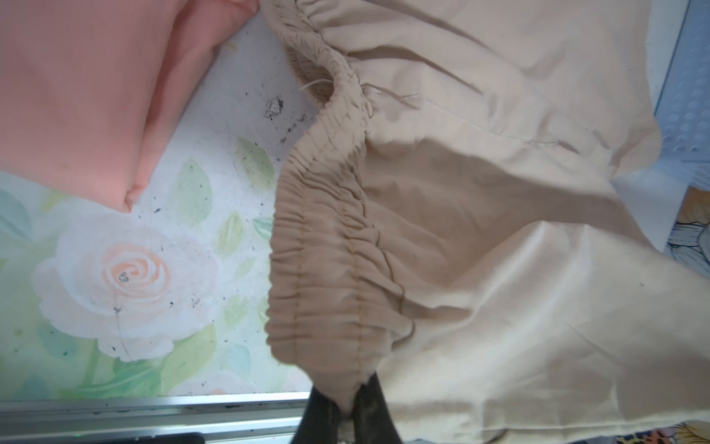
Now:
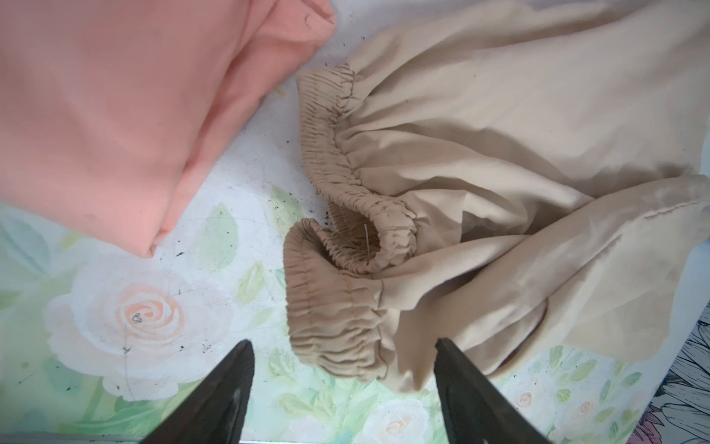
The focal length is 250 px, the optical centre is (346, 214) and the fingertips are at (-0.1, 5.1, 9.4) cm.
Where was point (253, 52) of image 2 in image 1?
[199, 5]
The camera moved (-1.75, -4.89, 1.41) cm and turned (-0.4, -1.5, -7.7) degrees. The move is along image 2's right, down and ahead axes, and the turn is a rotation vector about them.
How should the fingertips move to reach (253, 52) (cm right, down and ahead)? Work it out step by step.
Same point in image 1: (199, 5)
Lens distortion: small
With the camera's turn undone = (199, 5) rotated by (0.4, 1.5, 7.7) degrees = (236, -12)
Parallax in y = -12 − 52 = -64 px
Pixels from centre = -12 − 214 = -226 px
Depth = (focal length × move down − pixels from centre × move ahead) ÷ parallax = (250 × (-4.89) − (-226) × 1.41) ÷ (-64) = (-1222.5 − (-318.66)) ÷ (-64) = -903.84 ÷ (-64) = 14.1 cm
Right of the camera ≈ -5.2 cm
Down from the camera ≈ -8.5 cm
Offset = (right, down, depth) − fingertips = (-5.2, -8.5, 14.1) − (-0.1, 5.1, 9.4) = (-5.1, -13.6, 4.7) cm
Between the fingers? no
